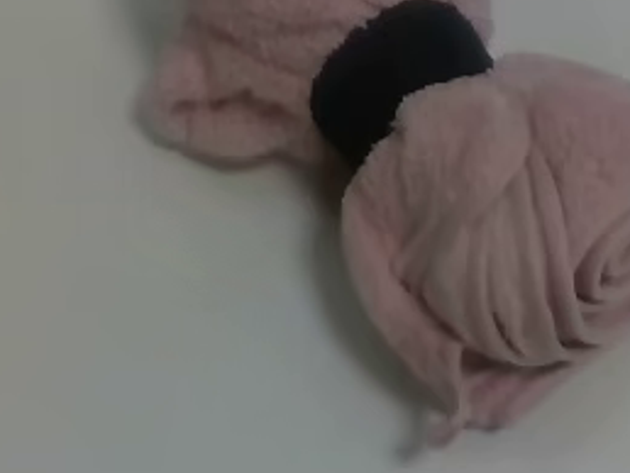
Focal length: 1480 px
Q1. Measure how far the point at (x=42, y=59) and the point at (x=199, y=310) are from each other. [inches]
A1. Roughly 4.4 inches in a straight line.

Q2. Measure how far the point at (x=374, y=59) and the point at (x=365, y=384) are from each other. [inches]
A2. Roughly 3.6 inches in a straight line.

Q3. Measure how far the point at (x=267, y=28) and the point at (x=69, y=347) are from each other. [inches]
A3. Roughly 4.2 inches in a straight line.

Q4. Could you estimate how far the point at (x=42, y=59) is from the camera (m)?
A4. Maybe 0.494 meters.

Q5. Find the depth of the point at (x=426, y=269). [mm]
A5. Approximately 383 millimeters.

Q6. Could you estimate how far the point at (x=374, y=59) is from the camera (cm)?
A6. Looks like 40.8 centimeters.

